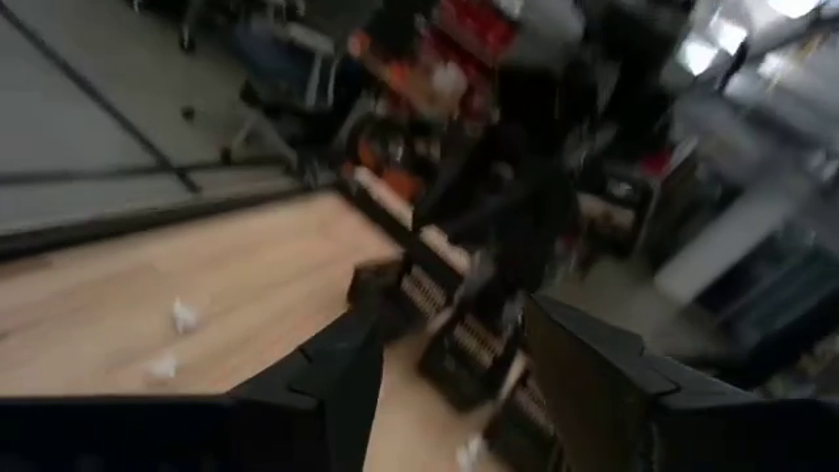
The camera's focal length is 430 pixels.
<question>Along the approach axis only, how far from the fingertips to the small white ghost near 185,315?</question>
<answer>255 mm</answer>
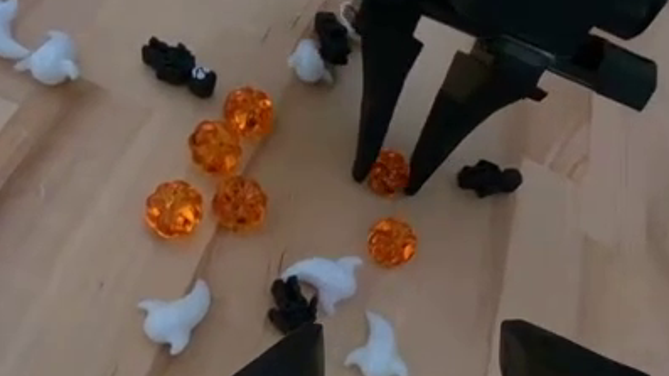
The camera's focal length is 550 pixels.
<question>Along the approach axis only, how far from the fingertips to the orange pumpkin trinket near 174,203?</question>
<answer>117 mm</answer>
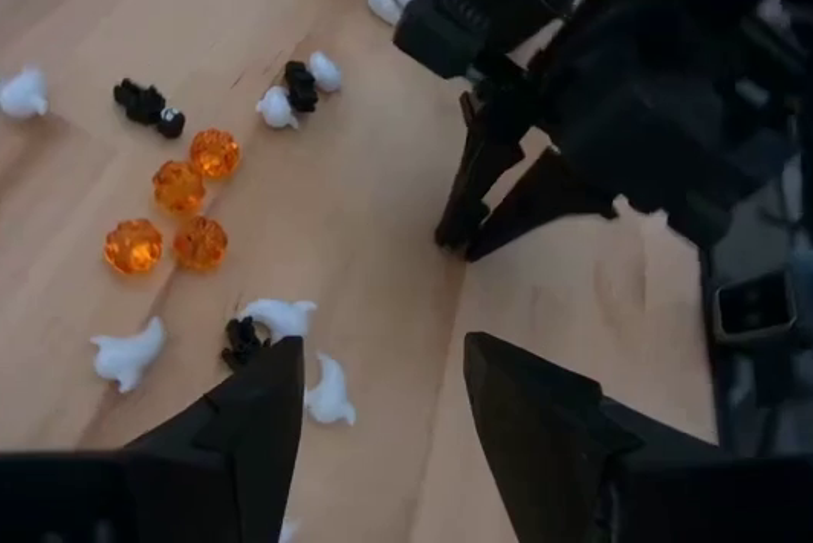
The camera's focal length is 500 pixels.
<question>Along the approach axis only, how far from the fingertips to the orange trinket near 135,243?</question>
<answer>98 mm</answer>
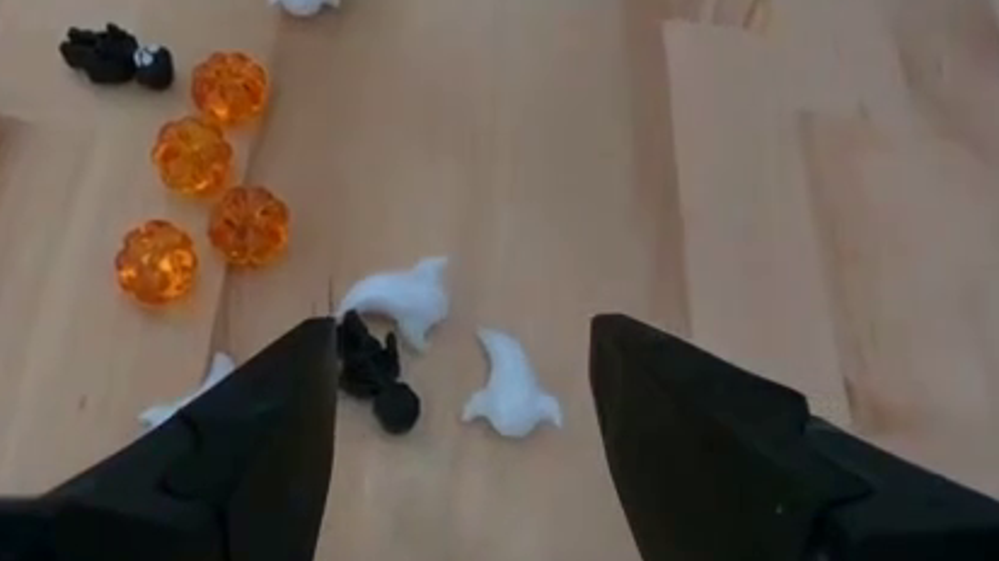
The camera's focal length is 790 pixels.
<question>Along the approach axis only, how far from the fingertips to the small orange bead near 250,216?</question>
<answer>117 mm</answer>
